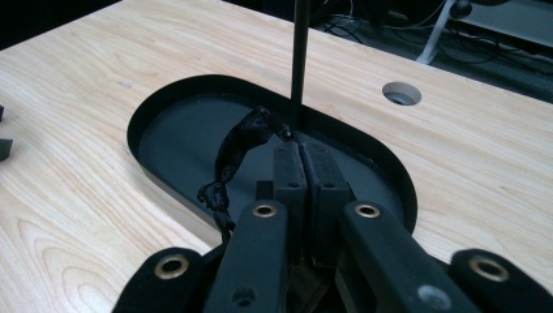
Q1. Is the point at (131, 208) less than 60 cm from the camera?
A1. Yes.

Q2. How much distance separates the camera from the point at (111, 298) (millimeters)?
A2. Around 214 mm.

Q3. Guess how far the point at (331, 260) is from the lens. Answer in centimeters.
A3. Around 8.3 cm.

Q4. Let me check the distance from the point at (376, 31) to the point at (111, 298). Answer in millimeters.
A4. Around 1903 mm.

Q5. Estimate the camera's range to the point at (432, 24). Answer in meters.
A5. Around 1.635 m.

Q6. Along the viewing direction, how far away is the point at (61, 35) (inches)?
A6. Around 18.5 in.

